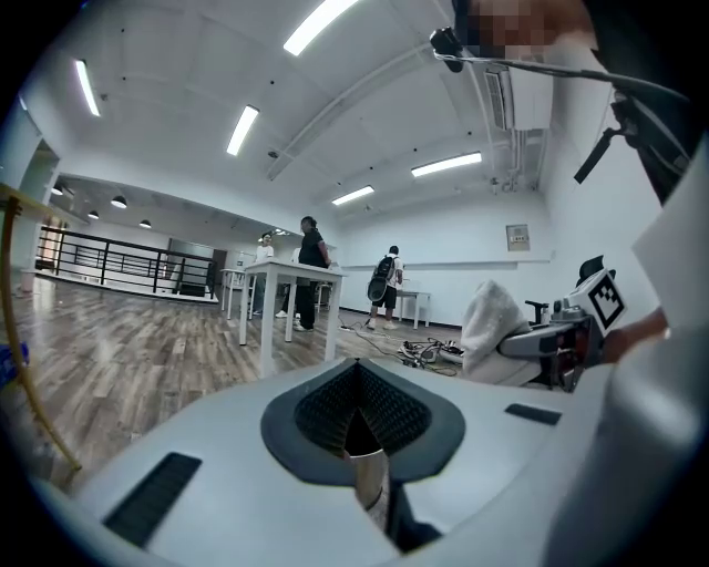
1. Tell me which of pixel [350, 205] and pixel [452, 195] sits nearer to the lens.
pixel [452, 195]
2. Tell me which of pixel [248, 375] and pixel [342, 331] sits nearer to the lens.
pixel [248, 375]
3. Tell me which of pixel [227, 226] and pixel [475, 166] sits nearer to the lens.
pixel [475, 166]
